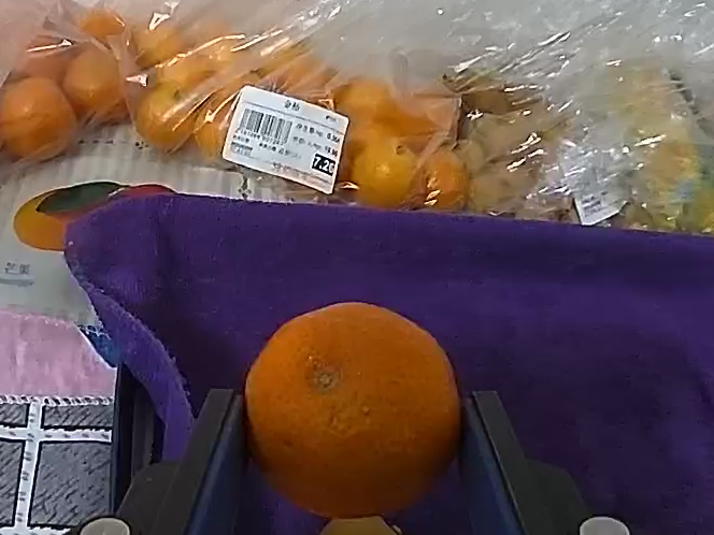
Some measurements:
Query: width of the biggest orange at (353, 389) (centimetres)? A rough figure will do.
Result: about 4 centimetres
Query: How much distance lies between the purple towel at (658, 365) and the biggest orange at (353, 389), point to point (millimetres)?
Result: about 229 millimetres
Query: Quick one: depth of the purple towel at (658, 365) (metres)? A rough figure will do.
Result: about 0.28 metres
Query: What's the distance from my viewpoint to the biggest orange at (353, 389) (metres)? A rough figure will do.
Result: about 0.11 metres
